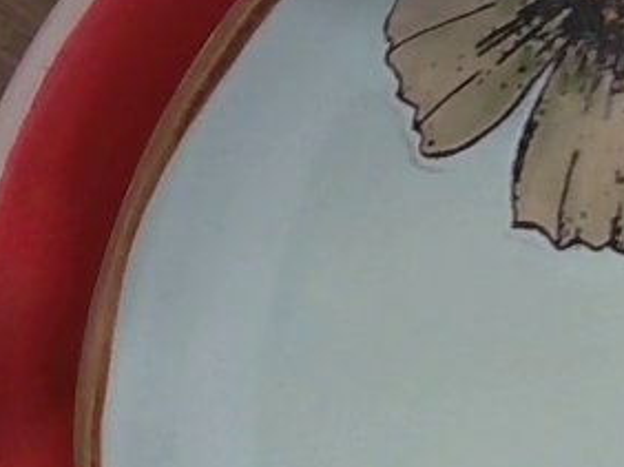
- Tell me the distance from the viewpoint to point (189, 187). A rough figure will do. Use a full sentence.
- Seen from the camera, point (189, 187) lies at a depth of 11 centimetres.
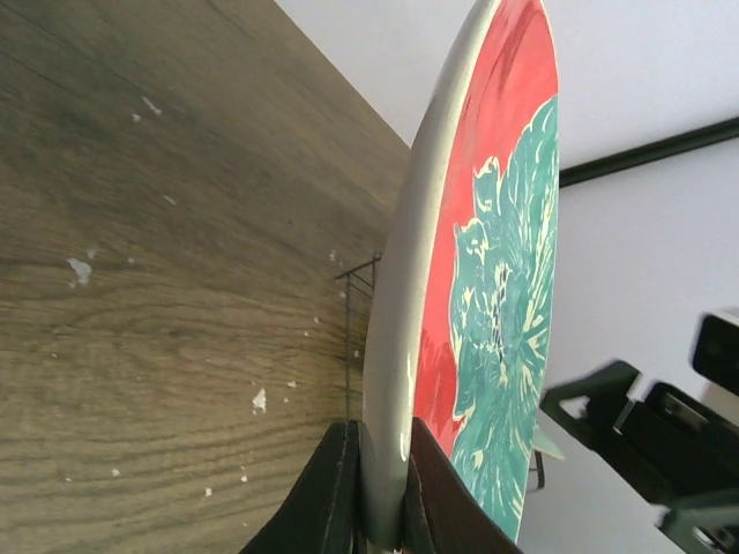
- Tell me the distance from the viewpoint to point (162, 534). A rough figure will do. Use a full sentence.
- Seen from the camera, point (162, 534) lies at a depth of 27 centimetres.
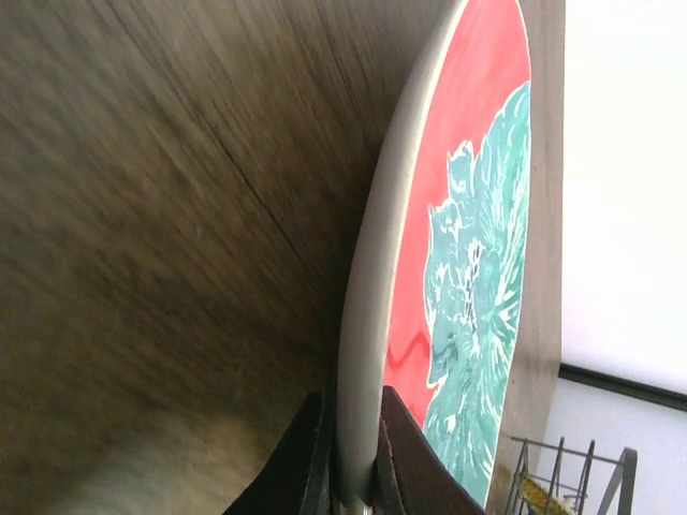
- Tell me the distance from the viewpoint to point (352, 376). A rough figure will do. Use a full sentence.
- Seen from the camera, point (352, 376) lies at a depth of 7 centimetres.
